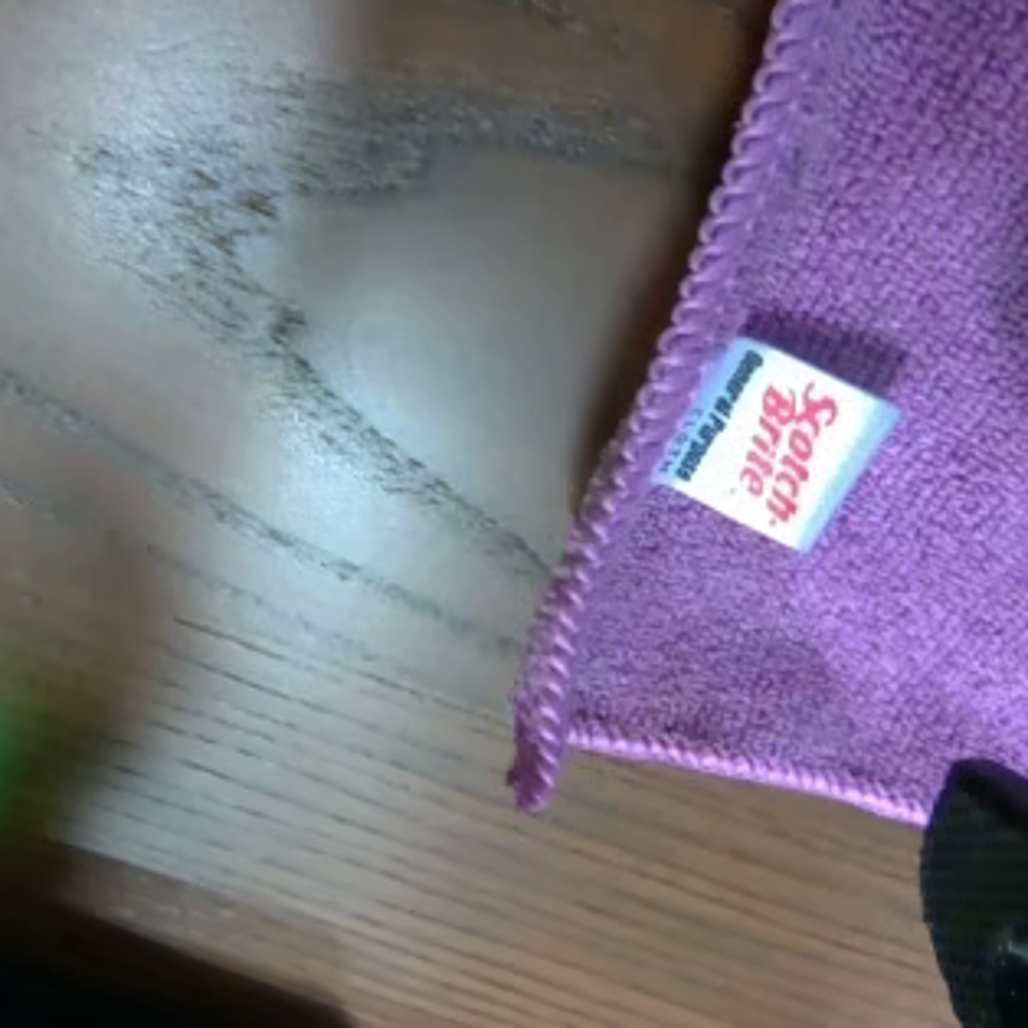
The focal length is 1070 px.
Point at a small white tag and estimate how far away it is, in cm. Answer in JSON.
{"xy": [784, 427], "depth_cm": 12.4}
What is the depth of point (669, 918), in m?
0.19
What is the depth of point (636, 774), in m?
0.17
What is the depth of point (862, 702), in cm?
15.2
